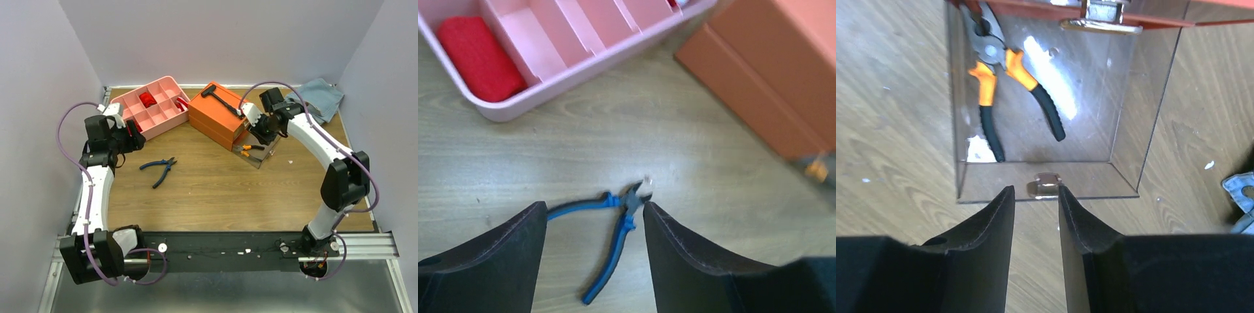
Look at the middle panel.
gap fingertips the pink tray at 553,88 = 6.7in
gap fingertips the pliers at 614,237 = 7.7in
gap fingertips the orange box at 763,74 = 12.1in
